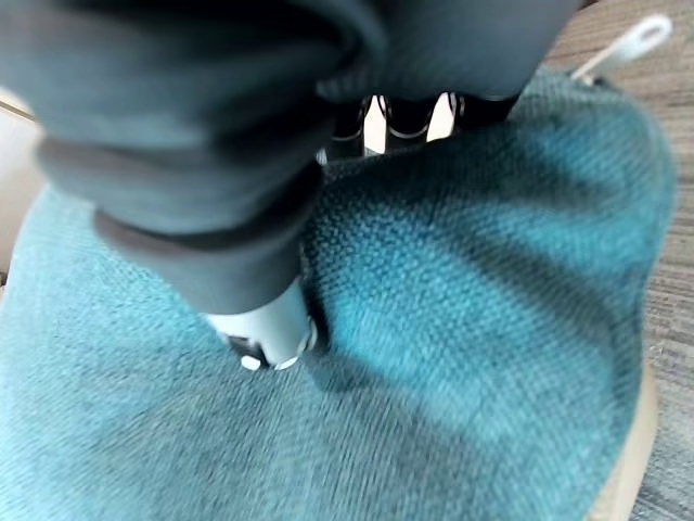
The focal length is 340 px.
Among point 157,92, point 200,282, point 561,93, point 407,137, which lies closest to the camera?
point 157,92

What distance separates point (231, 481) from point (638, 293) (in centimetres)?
12.9

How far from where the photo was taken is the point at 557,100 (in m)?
0.09

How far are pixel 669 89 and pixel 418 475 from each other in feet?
2.45

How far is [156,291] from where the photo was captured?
0.436ft

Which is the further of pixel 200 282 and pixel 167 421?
pixel 167 421

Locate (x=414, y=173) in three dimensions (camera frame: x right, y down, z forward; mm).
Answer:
(24, -31, 102)

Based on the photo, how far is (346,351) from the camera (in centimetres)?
10.7

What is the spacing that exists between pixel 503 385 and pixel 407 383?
26 mm

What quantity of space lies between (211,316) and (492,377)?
0.250 feet

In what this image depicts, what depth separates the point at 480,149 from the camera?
9.8 cm

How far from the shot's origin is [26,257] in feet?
0.61

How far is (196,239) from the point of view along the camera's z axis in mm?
61

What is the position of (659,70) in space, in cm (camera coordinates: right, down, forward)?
(52.4, -33.3, 53.9)

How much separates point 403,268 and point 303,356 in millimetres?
44

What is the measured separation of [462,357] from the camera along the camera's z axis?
0.10 metres

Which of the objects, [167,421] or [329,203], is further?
[167,421]

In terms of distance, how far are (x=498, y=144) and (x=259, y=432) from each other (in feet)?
0.38

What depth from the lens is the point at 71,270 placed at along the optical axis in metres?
0.16

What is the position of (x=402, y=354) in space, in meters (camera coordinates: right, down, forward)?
(0.021, 0.023, 0.101)

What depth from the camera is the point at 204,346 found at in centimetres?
12.6

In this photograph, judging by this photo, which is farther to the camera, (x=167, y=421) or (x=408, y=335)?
(x=167, y=421)

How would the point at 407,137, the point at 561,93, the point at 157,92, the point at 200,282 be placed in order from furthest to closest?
the point at 407,137 → the point at 561,93 → the point at 200,282 → the point at 157,92
